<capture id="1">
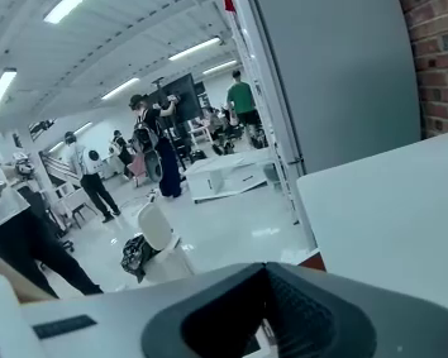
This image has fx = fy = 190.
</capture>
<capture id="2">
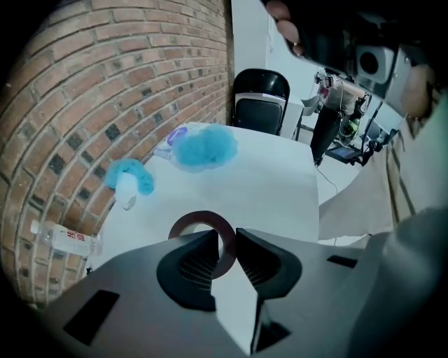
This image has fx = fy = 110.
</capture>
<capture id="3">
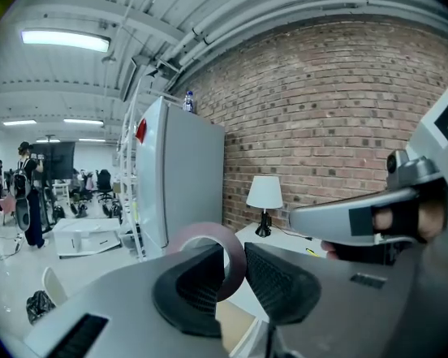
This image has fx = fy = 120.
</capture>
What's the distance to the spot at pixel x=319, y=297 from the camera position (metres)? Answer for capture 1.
0.06m

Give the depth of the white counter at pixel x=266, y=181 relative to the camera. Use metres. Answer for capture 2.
0.29m

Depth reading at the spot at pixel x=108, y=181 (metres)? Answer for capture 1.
4.35m

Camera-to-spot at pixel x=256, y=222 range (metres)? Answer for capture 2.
0.23m

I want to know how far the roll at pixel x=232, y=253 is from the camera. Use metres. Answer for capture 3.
0.10m

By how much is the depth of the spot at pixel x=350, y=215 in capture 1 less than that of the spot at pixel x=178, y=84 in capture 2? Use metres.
0.15m

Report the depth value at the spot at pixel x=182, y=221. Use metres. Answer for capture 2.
0.11m

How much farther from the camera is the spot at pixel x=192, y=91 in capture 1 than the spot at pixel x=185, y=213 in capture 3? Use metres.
2.04m

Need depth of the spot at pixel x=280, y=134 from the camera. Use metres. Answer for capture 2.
0.94m

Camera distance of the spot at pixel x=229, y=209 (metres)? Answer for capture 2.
0.25m

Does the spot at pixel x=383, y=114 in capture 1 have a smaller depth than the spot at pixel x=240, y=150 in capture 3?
yep

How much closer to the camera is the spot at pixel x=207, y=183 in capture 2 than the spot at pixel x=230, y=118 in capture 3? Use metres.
0.72m

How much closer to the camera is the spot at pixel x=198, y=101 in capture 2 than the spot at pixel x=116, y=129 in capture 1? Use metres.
3.66m

